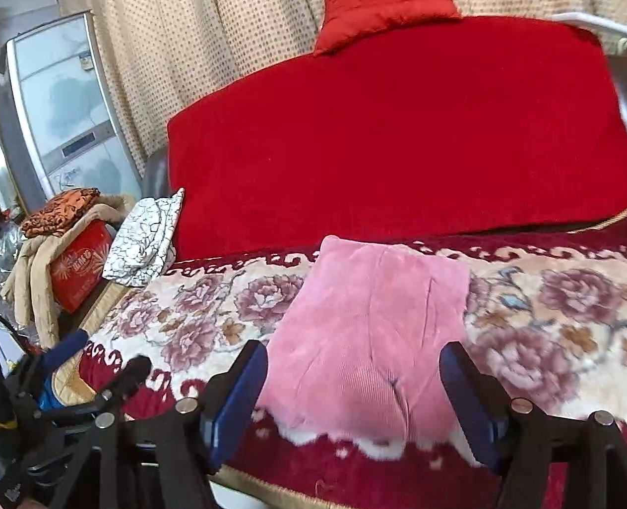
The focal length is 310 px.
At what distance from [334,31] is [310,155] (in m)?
0.359

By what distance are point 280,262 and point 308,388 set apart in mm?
402

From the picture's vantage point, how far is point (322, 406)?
0.237 metres

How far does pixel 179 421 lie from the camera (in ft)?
0.246

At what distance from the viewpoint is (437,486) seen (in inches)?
8.13

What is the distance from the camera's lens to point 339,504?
9.35 inches

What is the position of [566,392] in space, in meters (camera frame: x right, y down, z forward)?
(0.258, 0.145, 0.209)

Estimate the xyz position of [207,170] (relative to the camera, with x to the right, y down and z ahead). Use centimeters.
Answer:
(-33.1, -25.7, 87.7)

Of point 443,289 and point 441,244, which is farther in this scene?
point 441,244

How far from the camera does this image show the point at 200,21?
84.8cm

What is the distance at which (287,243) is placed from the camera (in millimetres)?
729

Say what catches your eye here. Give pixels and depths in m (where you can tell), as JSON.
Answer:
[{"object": "red cushion", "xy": [384, 11], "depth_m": 0.567}, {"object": "floral blanket", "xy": [593, 310], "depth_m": 0.268}, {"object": "red throw", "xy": [395, 136], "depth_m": 0.607}, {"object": "dotted beige curtain", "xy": [221, 11]}, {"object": "red box", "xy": [80, 269]}, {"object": "folded pink garment", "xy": [369, 334], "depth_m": 0.287}]

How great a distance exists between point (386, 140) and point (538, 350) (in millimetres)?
514

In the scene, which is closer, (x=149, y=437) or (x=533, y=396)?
(x=149, y=437)

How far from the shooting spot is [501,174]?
493mm

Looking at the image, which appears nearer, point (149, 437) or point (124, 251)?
point (149, 437)

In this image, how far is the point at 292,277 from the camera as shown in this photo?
1.892 ft

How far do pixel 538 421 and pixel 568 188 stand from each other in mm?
592
